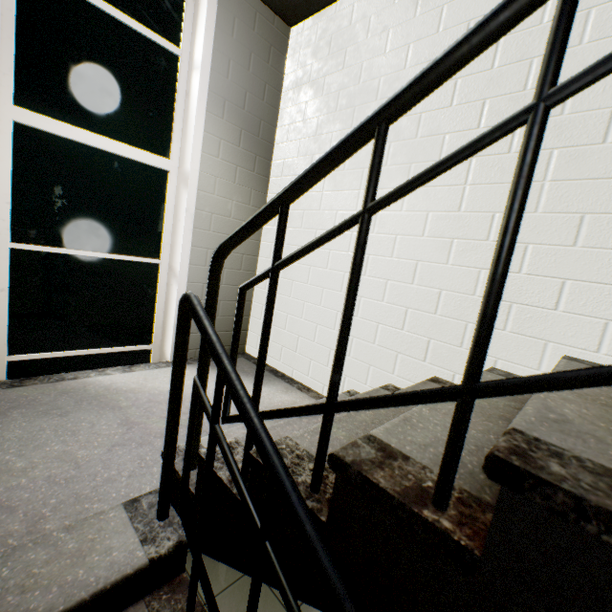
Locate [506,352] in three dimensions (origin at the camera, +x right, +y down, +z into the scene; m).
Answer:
(1.15, 0.27, 1.76)

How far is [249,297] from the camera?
3.39 m

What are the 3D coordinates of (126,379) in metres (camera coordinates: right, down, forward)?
(-1.40, 0.57, 2.39)

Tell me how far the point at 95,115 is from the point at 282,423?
101 inches

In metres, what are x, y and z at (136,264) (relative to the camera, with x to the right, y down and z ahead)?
(-1.49, -0.36, 2.68)

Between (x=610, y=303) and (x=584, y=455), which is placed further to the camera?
(x=610, y=303)

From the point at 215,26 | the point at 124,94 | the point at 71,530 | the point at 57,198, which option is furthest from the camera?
the point at 215,26

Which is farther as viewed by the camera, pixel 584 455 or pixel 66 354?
pixel 66 354

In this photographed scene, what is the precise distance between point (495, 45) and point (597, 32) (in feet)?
1.56

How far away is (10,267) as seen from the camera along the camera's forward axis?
2.12 meters

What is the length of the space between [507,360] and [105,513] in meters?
2.10

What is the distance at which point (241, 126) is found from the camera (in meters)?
2.89

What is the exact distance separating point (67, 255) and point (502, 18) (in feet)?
9.23

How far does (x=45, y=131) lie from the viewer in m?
2.10

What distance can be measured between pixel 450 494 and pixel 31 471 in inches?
68.7

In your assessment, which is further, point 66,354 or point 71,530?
point 66,354

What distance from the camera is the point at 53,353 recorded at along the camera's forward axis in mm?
2383

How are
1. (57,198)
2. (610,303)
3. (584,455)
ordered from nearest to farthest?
(584,455) < (610,303) < (57,198)

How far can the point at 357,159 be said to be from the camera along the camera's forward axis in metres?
2.48

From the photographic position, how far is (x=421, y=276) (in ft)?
6.91

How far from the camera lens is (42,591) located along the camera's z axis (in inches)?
37.3

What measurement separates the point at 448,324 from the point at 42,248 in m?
2.88

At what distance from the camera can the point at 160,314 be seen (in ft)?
9.50
